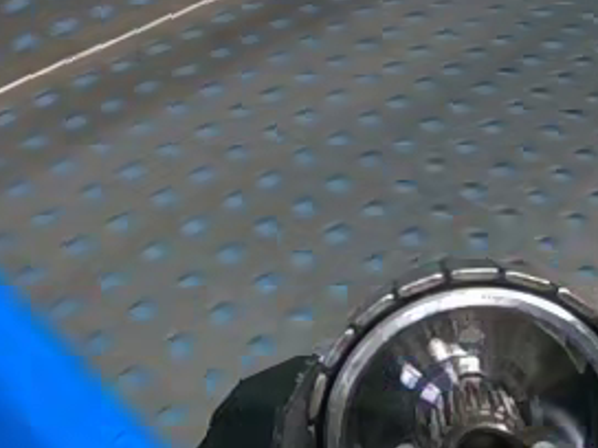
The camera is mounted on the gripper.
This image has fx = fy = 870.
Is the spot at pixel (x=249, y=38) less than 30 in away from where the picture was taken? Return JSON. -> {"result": true}
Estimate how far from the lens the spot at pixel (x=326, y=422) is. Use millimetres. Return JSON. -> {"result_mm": 93}
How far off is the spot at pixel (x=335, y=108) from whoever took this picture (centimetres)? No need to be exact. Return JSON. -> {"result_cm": 32}
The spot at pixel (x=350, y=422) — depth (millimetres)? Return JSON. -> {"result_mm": 93}
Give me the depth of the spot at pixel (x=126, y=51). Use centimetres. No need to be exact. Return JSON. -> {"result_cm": 34}
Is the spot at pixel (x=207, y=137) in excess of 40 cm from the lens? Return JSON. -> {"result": false}
